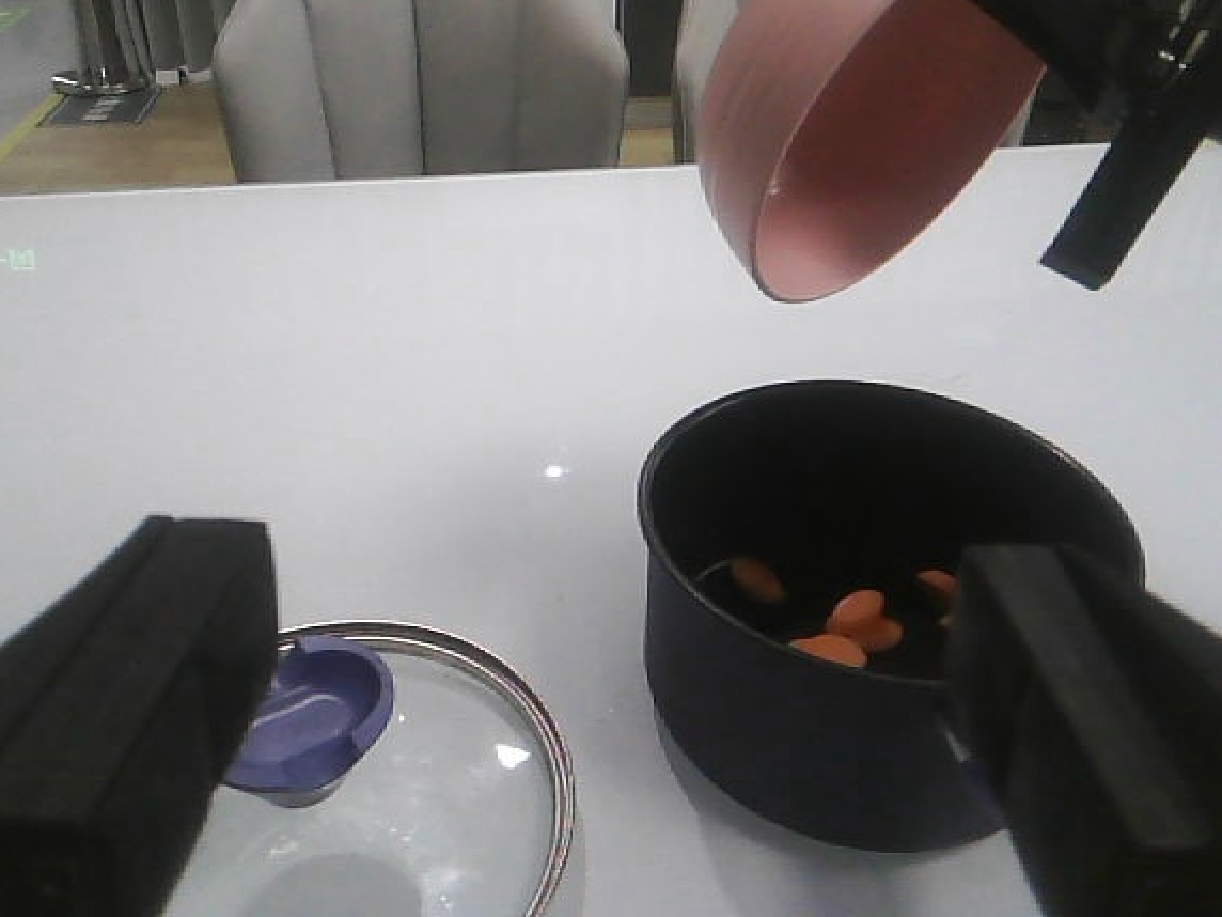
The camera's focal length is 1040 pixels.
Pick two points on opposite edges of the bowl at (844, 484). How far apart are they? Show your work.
Real span ≈ 17.5 cm
Edges: (734, 797), (961, 402)
Apparent span = √((961 - 734)² + (797 - 402)²) = 456 px
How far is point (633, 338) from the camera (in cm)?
65.6
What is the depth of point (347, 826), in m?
0.353
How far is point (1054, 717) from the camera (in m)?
0.083
